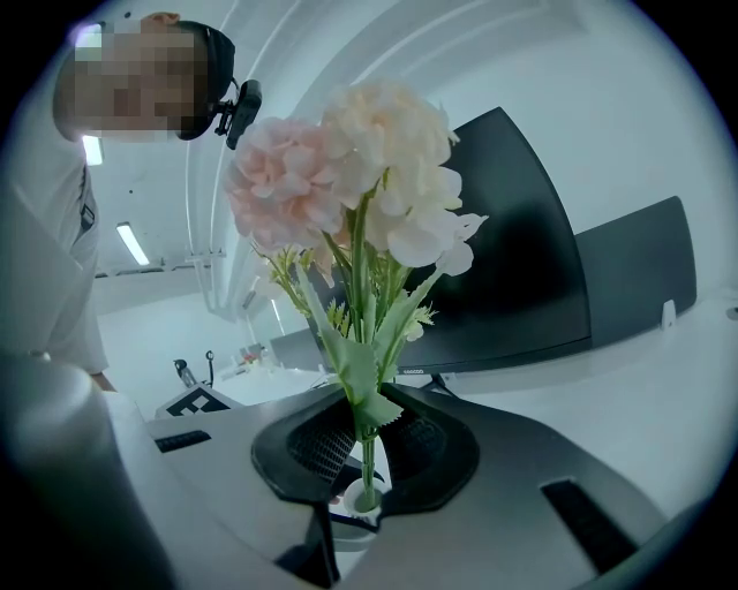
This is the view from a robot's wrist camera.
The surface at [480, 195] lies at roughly 7.5 inches from the camera.
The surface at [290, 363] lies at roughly 41.7 inches from the camera.
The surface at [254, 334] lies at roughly 106.3 inches from the camera.
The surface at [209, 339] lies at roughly 98.4 inches from the camera.
